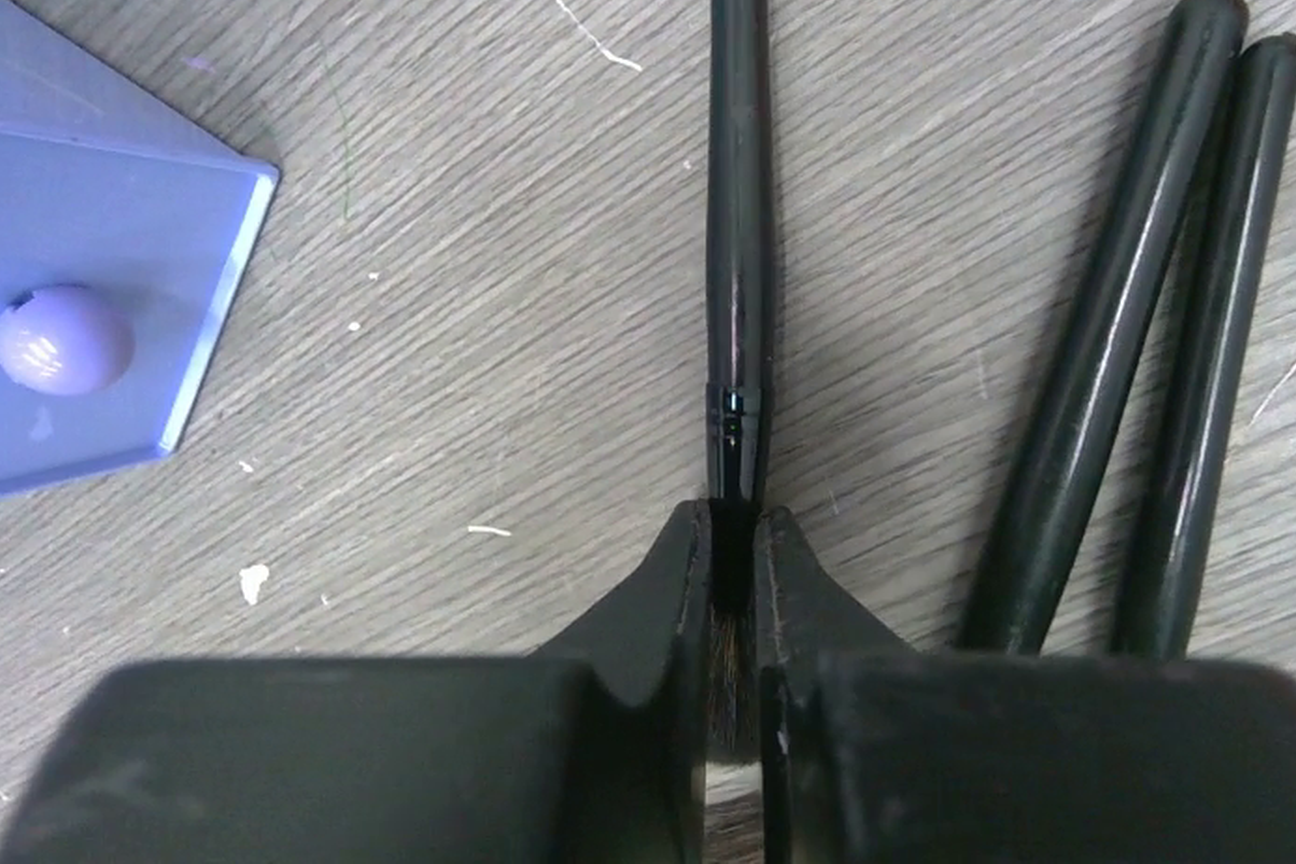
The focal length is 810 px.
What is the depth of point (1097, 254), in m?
0.122
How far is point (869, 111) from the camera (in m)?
0.135
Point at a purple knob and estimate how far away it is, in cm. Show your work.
Position in the image: (62, 336)
Opposite edges: (63, 286), (63, 394)
Size in pixels = 394 - 286 = 108 px
Physical size ≈ 1.8 cm
Depth = focal length × physical size / size in pixels = 810 × 1.8 / 108 = 13.5 cm
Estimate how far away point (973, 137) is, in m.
0.131
